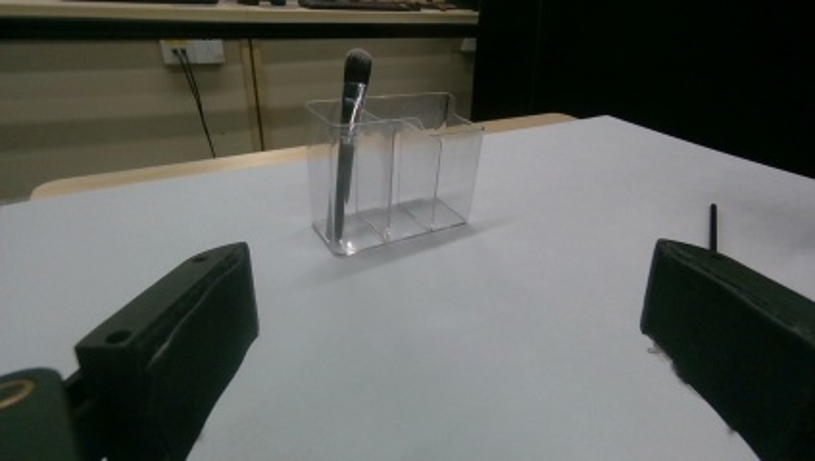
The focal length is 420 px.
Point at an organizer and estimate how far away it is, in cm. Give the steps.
Location: (406, 196)
Endpoints: (311, 178), (476, 169)
Size in pixels = √((476 − 311)² + (178 − 169)²) = 165 px
Physical size ≈ 13.0 cm
Depth = focal length × physical size ÷ size in pixels = 420 × 13.0 ÷ 165 = 33.1 cm
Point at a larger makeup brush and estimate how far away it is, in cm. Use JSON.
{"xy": [358, 60], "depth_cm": 30.0}
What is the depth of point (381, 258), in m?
0.313
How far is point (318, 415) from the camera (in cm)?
19.7
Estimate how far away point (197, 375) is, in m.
0.069
